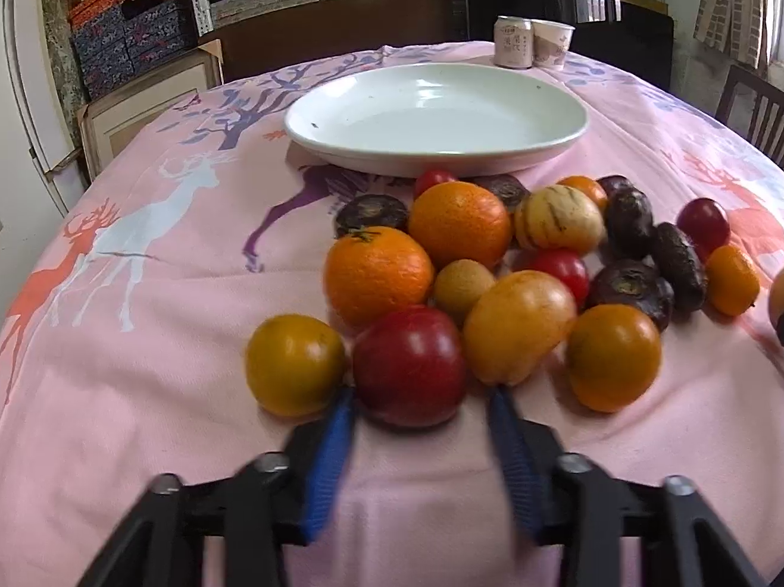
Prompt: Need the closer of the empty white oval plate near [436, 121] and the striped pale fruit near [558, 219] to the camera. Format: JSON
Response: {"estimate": "striped pale fruit"}

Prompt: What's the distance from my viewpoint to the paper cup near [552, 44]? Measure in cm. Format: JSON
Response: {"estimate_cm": 46.1}

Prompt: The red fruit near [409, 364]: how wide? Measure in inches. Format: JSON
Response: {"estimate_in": 1.4}

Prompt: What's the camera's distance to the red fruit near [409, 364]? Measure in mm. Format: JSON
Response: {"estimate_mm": 107}

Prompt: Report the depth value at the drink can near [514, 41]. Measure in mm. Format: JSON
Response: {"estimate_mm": 461}

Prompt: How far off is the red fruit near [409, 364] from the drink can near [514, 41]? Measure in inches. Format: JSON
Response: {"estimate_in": 22.9}

